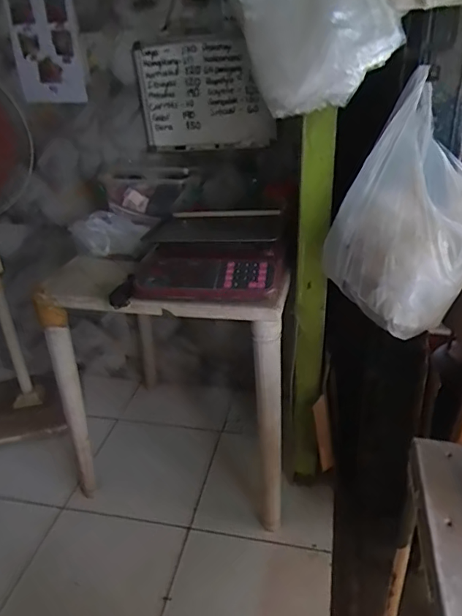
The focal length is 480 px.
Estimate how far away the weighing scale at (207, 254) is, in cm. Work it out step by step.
Edges: (109, 294), (279, 288)
Physical size ≈ 41.1 cm
Size in the image = √((279 - 109)² + (294 - 288)²) = 170 px
Depth = focal length × physical size / size in the image = 480 × 41.1 / 170 = 116.0 cm
